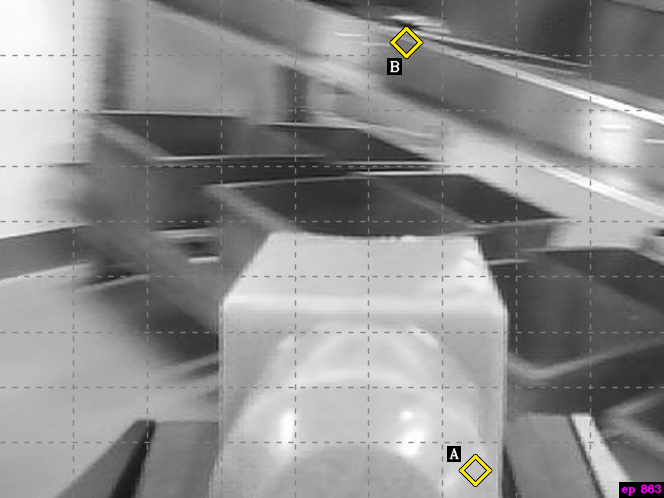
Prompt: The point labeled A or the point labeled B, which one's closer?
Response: the point labeled A

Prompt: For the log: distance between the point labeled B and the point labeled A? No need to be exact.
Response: 48 inches

